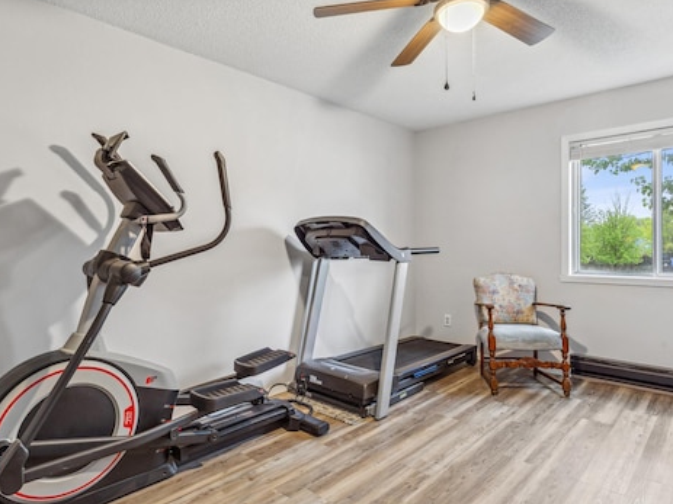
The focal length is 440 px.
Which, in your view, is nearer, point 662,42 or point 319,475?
point 319,475

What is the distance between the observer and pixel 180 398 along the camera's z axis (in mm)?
2419

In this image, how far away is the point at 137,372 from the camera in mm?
2104

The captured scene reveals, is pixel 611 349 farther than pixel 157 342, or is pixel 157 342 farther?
pixel 611 349

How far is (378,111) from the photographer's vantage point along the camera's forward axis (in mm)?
4183

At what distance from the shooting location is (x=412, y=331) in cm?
490

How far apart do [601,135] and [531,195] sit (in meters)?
0.73

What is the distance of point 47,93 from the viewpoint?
2288mm

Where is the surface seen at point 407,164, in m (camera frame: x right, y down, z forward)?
(0.79, -0.97, 4.85)

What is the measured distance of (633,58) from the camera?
3.05 meters

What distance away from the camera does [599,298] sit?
3774mm

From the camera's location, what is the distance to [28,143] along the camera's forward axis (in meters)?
2.23

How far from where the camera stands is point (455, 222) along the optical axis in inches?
182

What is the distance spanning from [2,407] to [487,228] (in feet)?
13.1

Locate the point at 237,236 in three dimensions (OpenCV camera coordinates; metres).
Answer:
(-0.72, -0.12, 3.20)

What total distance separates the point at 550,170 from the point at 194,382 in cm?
349

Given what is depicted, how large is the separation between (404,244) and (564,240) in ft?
5.14

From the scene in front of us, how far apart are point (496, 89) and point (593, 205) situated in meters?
1.38

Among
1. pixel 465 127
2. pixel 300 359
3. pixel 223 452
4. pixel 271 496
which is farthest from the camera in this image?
pixel 465 127

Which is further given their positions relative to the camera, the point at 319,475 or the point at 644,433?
the point at 644,433

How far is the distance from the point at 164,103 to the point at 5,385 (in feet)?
5.96

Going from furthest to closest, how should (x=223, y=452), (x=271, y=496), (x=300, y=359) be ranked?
(x=300, y=359)
(x=223, y=452)
(x=271, y=496)

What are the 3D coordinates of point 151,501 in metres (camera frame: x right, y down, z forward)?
(-0.85, 1.15, 2.02)
